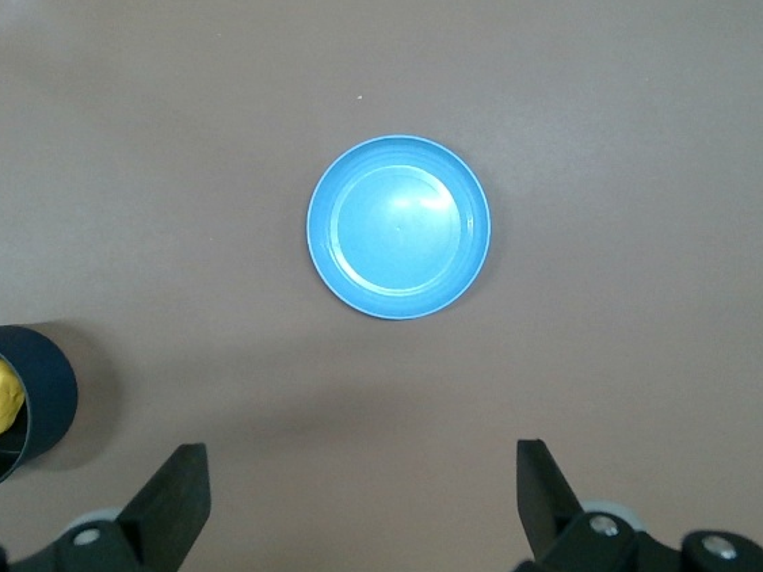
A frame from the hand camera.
Side to side, the width of the light-blue plate near (399,216) is about 20 cm.
